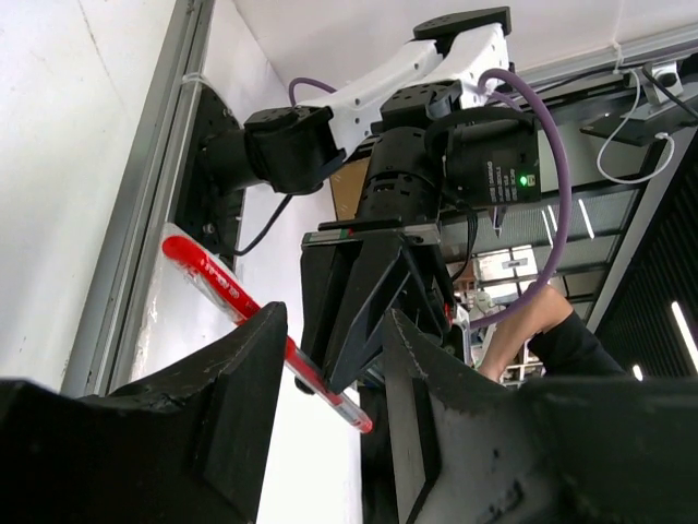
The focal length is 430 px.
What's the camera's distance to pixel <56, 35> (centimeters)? About 32.7 cm
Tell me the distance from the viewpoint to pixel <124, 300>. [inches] About 13.9 in
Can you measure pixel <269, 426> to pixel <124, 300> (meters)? About 0.281 m
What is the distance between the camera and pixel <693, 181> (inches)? About 123.0 in
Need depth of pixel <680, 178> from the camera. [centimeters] About 329.4 cm
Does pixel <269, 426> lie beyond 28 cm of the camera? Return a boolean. False
